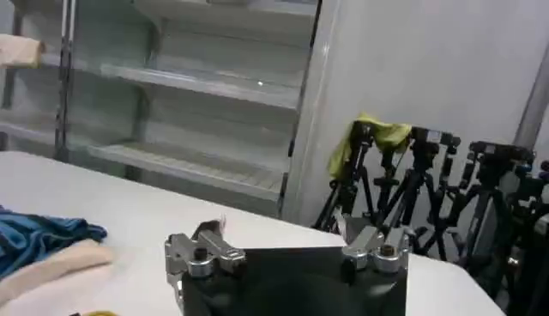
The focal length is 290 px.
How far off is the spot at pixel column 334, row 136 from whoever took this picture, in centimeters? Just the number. 156.3
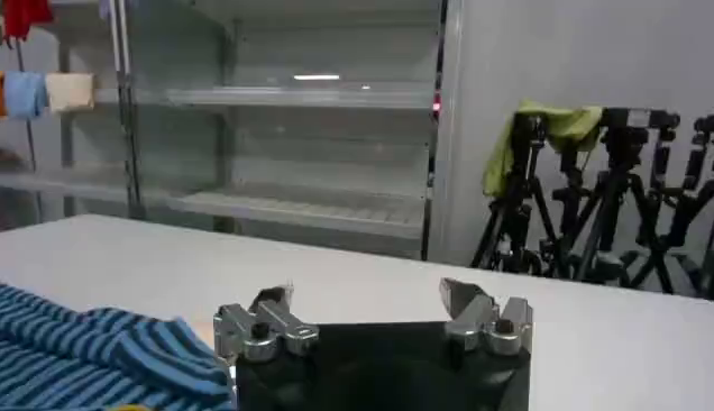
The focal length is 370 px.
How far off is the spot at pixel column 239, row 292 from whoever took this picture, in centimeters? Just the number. 49.2
